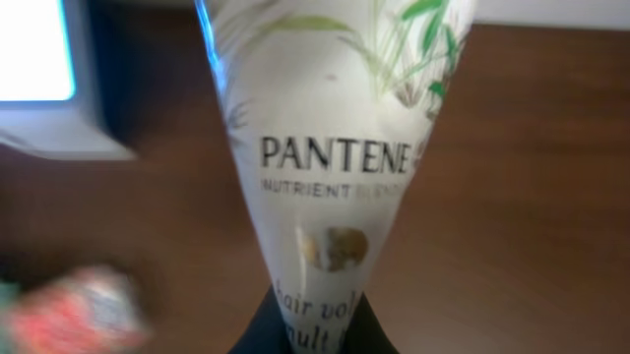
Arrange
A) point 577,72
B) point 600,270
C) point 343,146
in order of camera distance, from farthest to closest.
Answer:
1. point 577,72
2. point 600,270
3. point 343,146

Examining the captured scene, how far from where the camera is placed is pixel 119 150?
0.856ft

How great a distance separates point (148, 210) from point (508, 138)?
0.30 metres

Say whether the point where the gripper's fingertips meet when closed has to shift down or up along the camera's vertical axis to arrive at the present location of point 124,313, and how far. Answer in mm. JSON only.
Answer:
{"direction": "down", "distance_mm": 68}

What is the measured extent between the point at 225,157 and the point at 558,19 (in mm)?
297

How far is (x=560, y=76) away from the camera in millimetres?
263

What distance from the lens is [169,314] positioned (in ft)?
0.81

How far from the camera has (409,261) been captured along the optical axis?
9.74 inches

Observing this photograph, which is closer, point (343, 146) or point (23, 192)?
point (343, 146)

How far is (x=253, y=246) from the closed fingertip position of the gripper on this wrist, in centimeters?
16.6

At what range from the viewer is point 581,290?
9.47 inches

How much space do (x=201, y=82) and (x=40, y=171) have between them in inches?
6.07

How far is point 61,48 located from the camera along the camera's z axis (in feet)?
0.65

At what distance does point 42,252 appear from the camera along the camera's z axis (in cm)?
25.7

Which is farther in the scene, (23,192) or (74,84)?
(23,192)

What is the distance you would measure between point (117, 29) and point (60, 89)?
110mm

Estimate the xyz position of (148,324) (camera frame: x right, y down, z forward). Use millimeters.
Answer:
(-128, 117, 247)

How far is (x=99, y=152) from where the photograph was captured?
0.849 ft

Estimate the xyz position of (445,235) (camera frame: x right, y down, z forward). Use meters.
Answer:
(0.104, 0.047, 0.249)

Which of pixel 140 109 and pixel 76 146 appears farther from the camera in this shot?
pixel 140 109

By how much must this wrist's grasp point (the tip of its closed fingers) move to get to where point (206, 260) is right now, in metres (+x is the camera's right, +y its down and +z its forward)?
(-0.084, 0.032, 0.157)

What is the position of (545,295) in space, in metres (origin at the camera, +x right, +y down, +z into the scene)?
(0.178, 0.091, 0.241)

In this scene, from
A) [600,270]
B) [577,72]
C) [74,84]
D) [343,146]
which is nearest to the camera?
[343,146]

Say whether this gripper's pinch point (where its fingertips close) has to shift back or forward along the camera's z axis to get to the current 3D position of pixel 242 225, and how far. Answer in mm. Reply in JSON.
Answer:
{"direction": "forward", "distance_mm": 160}

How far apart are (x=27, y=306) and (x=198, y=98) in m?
0.20

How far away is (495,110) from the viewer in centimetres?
26.1
